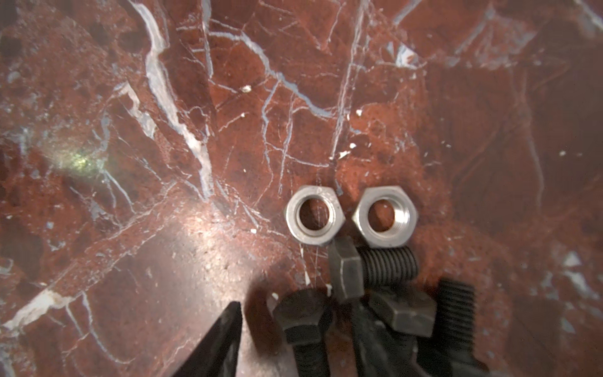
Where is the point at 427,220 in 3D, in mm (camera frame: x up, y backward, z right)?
(-13, -97, 61)

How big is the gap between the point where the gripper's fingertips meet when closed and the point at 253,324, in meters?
0.02

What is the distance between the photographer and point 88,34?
0.408 ft

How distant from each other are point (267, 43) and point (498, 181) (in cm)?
12.6

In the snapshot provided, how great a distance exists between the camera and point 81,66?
0.405 feet

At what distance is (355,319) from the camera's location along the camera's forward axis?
0.09 metres

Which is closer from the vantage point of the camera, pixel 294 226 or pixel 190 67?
pixel 294 226

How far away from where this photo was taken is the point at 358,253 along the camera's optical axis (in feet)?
0.27

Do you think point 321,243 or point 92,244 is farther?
point 92,244

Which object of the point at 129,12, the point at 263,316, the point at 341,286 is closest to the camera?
the point at 341,286

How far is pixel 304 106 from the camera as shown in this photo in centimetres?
10.7

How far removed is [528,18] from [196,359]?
0.18 m

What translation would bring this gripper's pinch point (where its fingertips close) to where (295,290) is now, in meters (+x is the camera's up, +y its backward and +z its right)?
(0.006, -0.006, 0.002)

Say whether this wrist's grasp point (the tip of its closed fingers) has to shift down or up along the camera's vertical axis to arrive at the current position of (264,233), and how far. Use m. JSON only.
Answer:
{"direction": "up", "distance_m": 0.030}

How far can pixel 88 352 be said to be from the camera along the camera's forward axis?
0.11 m

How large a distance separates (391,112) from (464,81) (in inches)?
1.38

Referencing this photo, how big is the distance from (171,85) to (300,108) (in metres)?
0.07

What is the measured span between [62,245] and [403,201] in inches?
7.00

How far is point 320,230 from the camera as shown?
0.09 meters

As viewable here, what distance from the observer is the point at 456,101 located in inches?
3.87

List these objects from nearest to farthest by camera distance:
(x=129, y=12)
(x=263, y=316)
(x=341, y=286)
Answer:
(x=341, y=286) < (x=263, y=316) < (x=129, y=12)

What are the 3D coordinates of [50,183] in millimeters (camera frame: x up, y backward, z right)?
(4, -121, -139)

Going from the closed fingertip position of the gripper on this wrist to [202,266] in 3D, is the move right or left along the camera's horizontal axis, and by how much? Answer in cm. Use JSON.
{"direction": "left", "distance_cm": 4.5}

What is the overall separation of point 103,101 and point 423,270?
0.19 m

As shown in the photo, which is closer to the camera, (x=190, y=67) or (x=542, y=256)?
(x=542, y=256)

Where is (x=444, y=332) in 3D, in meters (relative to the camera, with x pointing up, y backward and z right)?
(-0.052, -0.082, 0.059)

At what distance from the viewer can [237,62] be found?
11.2 cm
